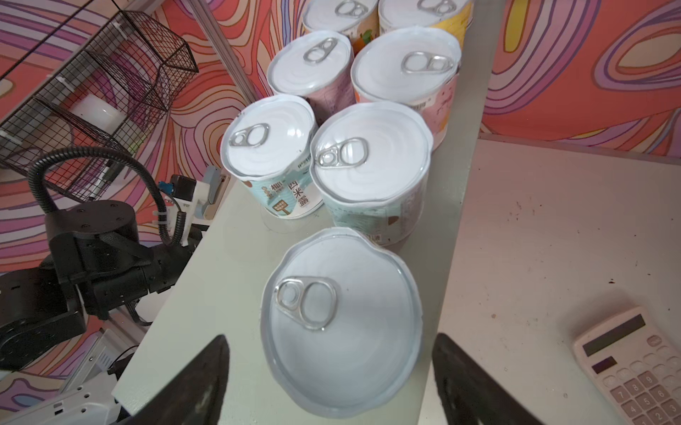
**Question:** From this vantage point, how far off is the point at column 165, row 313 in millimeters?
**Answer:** Around 204 mm.

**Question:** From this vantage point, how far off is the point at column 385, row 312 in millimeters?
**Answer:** Around 105 mm.

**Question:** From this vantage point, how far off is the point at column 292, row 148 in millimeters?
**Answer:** Around 166 mm.

